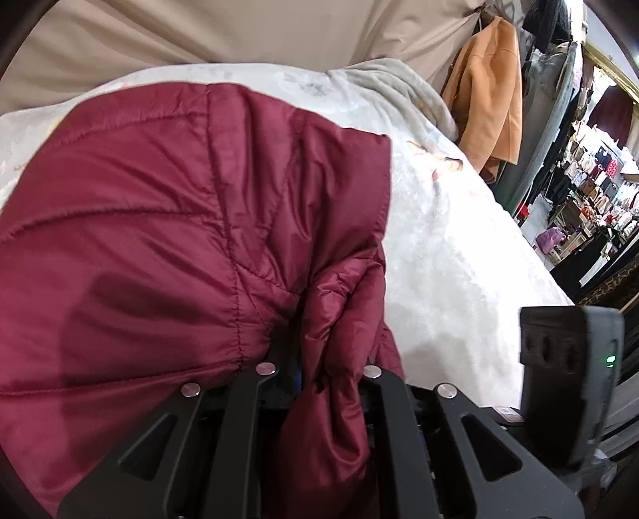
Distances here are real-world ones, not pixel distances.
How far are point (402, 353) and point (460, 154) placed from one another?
51.3cm

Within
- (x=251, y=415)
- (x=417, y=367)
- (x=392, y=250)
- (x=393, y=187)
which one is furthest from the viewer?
(x=393, y=187)

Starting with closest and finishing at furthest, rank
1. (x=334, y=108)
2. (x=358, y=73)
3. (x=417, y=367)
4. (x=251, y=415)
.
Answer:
(x=251, y=415) → (x=417, y=367) → (x=334, y=108) → (x=358, y=73)

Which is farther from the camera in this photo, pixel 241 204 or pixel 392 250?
pixel 392 250

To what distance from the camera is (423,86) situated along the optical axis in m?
0.443

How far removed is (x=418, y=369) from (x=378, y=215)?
126 mm

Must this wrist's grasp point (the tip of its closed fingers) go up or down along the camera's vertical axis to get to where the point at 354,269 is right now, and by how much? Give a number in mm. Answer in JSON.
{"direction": "up", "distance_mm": 30}

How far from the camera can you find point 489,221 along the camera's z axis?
35.3 cm

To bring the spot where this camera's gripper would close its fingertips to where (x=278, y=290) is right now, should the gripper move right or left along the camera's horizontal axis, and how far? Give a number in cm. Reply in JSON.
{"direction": "left", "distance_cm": 2.2}

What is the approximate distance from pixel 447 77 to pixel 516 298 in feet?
2.069

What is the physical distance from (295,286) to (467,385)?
17.7 cm

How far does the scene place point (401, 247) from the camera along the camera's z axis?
245mm

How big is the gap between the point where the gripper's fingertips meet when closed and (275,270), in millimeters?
37

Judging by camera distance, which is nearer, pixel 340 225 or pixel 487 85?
pixel 340 225

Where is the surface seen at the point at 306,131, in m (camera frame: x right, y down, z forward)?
(-0.007, -0.079, 0.137)

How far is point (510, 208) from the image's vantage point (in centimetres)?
66.2

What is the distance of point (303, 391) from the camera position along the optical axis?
2.87 inches

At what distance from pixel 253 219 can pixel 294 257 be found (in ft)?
0.103

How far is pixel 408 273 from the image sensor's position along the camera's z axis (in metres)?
0.225

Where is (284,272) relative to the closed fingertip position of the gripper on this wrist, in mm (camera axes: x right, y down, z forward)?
(-18, -28, 2)

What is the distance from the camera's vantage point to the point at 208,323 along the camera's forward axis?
0.385ft

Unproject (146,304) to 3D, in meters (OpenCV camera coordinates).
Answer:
(-0.089, 0.023, 0.103)

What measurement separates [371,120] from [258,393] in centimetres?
46.9

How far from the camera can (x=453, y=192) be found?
0.367 meters

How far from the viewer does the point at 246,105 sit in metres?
0.138

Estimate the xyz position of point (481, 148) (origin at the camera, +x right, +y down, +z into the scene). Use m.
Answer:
(0.444, -0.304, 0.508)

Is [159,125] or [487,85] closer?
[159,125]
